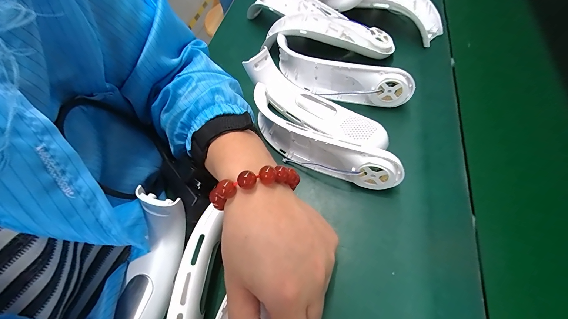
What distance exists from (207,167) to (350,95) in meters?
0.210

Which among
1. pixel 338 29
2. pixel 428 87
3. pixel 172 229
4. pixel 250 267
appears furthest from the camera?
pixel 338 29

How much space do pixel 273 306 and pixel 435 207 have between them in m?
0.194

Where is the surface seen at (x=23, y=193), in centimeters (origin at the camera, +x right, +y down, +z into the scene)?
(-12.6, 1.7, 12.0)

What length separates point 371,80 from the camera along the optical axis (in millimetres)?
303

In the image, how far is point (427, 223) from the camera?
250mm

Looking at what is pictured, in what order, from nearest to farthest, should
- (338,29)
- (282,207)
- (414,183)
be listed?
(282,207) → (414,183) → (338,29)

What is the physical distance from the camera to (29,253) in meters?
0.165

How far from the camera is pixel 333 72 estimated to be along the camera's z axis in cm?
32.4

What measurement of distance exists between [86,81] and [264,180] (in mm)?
155

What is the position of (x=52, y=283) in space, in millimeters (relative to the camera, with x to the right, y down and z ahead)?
(-169, 90, 181)

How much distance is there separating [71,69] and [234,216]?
0.510ft

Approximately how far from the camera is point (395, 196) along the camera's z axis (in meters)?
0.270

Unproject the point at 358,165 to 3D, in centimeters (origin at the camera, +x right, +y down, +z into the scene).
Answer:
(7.5, 0.6, 25.1)

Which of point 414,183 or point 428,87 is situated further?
point 428,87

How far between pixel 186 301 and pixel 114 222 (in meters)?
0.090

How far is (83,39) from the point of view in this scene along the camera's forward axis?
0.169 m

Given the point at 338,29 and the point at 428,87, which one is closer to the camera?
the point at 428,87

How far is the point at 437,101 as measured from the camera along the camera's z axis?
1.064ft

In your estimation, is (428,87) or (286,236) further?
(428,87)

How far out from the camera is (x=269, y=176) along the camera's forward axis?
18.8cm

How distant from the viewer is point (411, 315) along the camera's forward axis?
211mm

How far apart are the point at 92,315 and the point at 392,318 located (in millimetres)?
253
